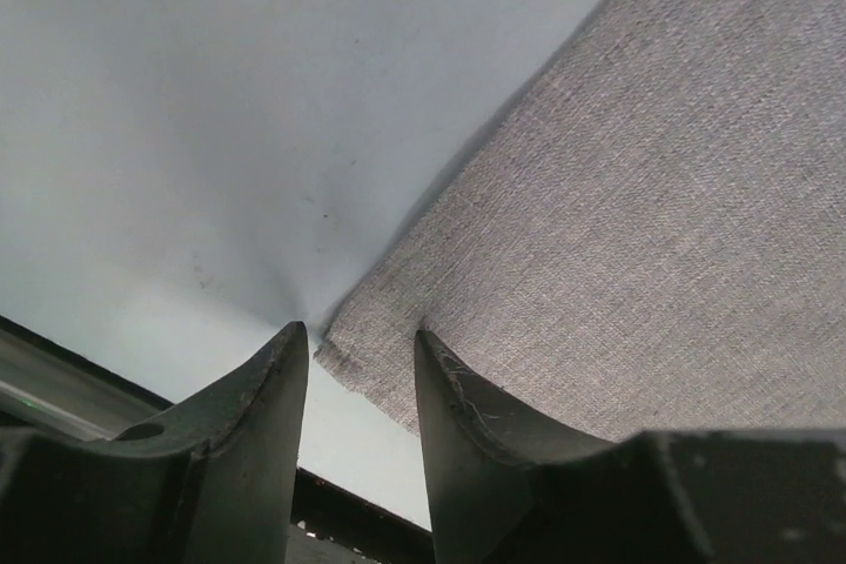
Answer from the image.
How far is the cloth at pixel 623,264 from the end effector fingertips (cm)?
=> 8 cm.
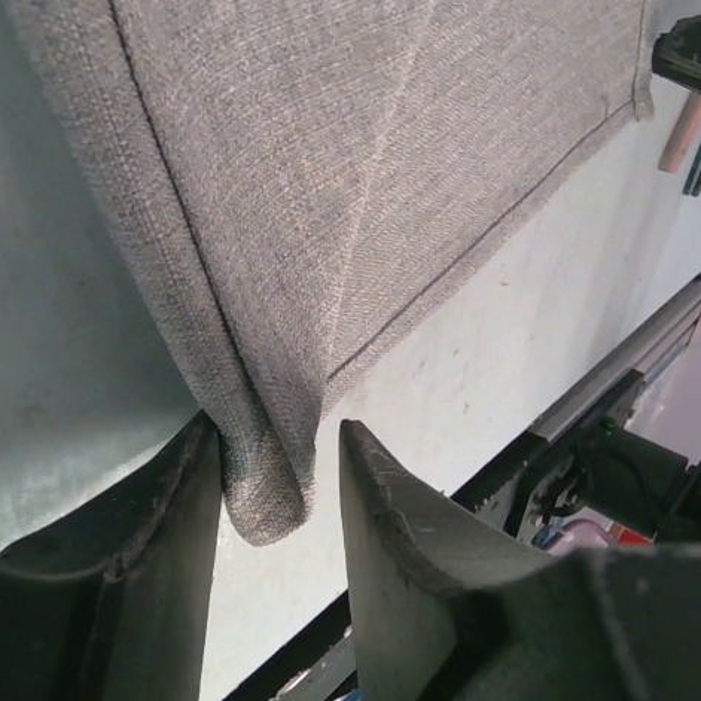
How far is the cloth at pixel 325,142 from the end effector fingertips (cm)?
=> 7 cm.
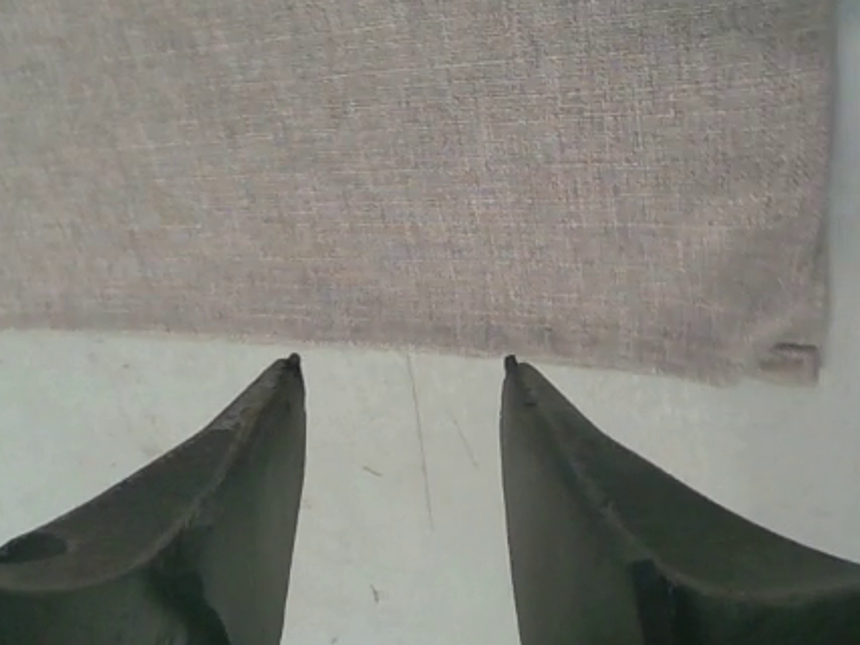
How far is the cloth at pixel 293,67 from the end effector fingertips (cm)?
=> 11 cm.
